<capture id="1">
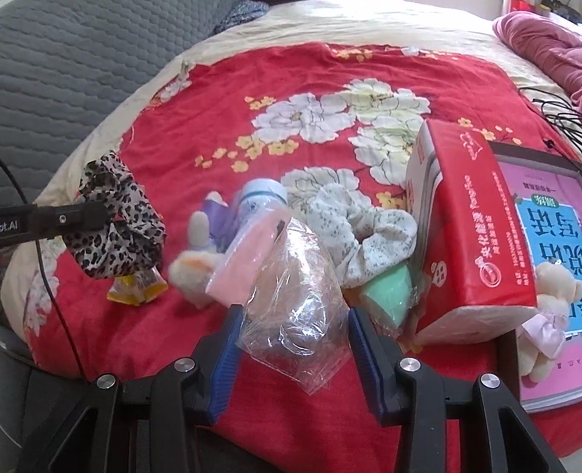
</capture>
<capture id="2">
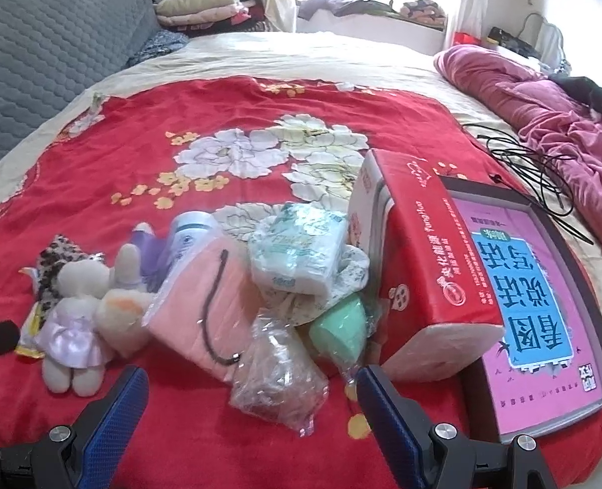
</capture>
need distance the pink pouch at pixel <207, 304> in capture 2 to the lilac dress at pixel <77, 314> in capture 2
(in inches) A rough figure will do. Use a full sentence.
The distance separating the pink pouch at pixel <207, 304> in capture 2 and the lilac dress at pixel <77, 314> in capture 2 is roughly 4in.
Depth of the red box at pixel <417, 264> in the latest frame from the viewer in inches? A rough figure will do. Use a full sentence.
The range from the camera to the red box at pixel <417, 264> in the latest frame is 7in.
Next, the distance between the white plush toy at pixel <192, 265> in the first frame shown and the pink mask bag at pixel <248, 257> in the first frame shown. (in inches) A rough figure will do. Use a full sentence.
The estimated distance from the pink mask bag at pixel <248, 257> in the first frame shown to the white plush toy at pixel <192, 265> in the first frame shown is 2in.
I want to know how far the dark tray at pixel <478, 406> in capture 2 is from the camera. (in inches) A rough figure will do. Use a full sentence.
The dark tray at pixel <478, 406> in capture 2 sits 7in from the camera.
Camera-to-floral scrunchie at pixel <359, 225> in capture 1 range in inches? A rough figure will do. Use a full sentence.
The floral scrunchie at pixel <359, 225> in capture 1 has a depth from the camera of 9in.
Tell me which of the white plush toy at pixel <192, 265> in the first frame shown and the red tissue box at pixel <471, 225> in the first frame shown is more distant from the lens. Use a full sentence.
For the white plush toy at pixel <192, 265> in the first frame shown versus the red tissue box at pixel <471, 225> in the first frame shown, the deeper object is the white plush toy.
